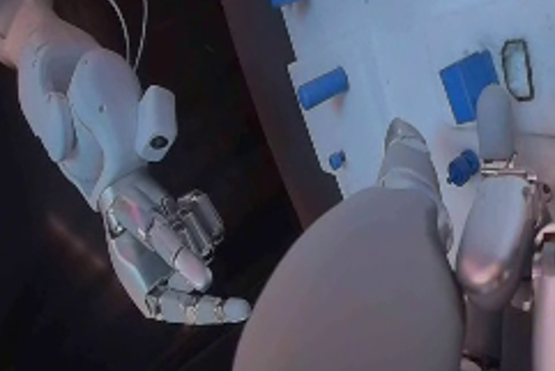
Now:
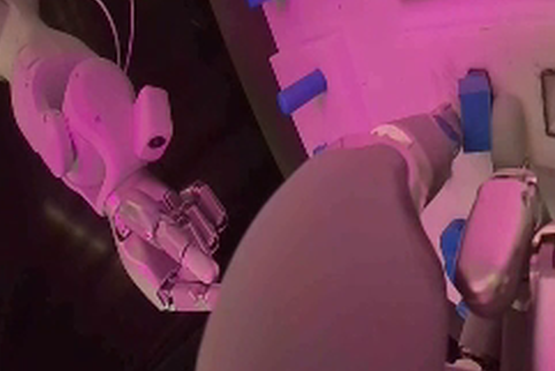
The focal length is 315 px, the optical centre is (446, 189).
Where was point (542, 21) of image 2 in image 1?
out of view
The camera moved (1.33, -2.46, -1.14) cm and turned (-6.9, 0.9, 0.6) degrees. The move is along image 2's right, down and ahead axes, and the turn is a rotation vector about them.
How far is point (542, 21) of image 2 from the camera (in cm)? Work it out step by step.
Match in image 1: out of view, so can't triangulate
Depth by eye ≈ 10.3 cm
